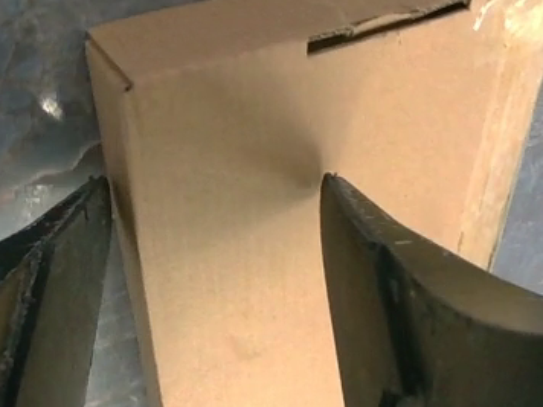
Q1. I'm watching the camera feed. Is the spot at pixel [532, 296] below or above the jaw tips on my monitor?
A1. below

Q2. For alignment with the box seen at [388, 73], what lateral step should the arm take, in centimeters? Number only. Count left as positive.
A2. -4.2

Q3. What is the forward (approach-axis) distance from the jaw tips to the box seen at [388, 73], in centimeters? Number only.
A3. 2.0

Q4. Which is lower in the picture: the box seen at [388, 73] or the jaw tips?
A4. the jaw tips

